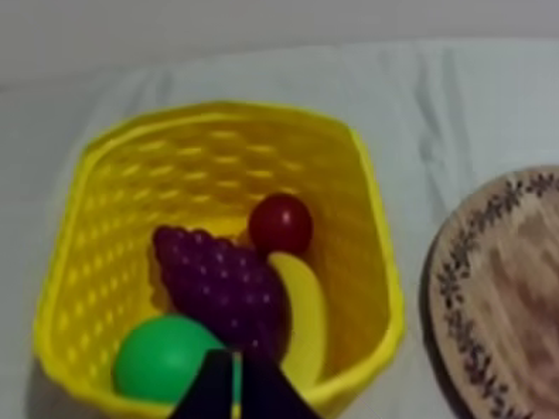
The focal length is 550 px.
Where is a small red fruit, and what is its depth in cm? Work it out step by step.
Location: (280, 220)
Opposite edges: (249, 222), (312, 225)
Span in the image = sqrt((312 - 249)^2 + (225 - 222)^2) = 63 px
Real span ≈ 4.5 cm
Distance = focal length * real span / span in the image = 550 * 4.5 / 63 = 39.3 cm
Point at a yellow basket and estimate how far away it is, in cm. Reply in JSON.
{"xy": [188, 164], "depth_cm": 40.7}
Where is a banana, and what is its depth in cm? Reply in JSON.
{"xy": [304, 358], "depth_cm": 32.2}
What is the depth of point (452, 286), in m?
0.36
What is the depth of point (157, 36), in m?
0.61
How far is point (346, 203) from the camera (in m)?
0.36
